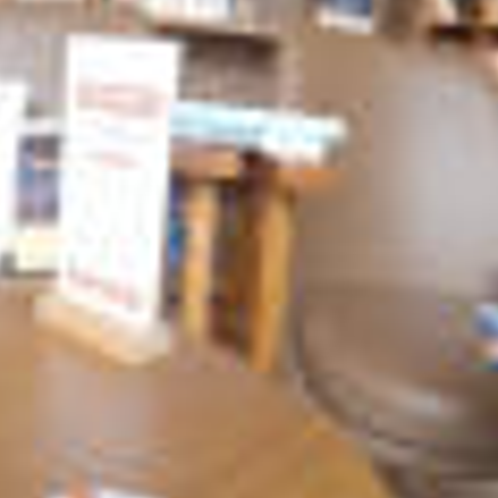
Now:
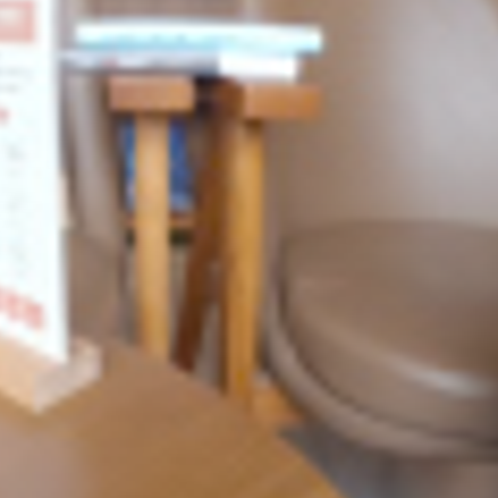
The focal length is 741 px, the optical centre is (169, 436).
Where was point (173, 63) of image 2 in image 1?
[225, 141]
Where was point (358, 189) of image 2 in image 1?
[367, 258]
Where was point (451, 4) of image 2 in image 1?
[458, 102]
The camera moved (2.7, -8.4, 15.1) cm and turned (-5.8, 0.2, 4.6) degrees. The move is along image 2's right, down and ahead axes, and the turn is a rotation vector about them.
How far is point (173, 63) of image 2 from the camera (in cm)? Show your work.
In image 1: (225, 141)
Lens distortion: too large to triangulate
Estimated depth ≈ 58.0 cm
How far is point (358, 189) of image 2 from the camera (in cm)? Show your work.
In image 1: (367, 258)
Lens distortion: too large to triangulate
Estimated depth ≈ 89.5 cm
